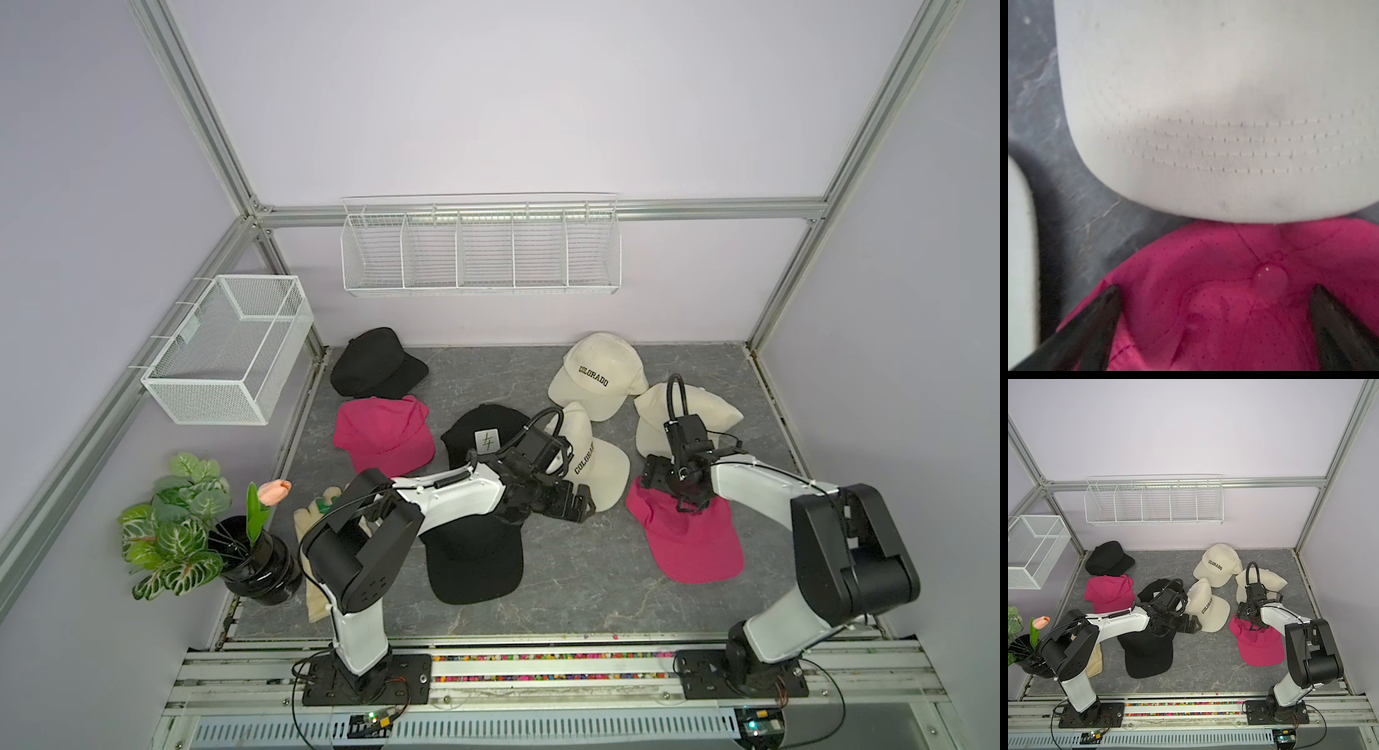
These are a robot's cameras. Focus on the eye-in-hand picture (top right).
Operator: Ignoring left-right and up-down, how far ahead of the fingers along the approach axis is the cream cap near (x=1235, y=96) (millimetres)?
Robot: 29
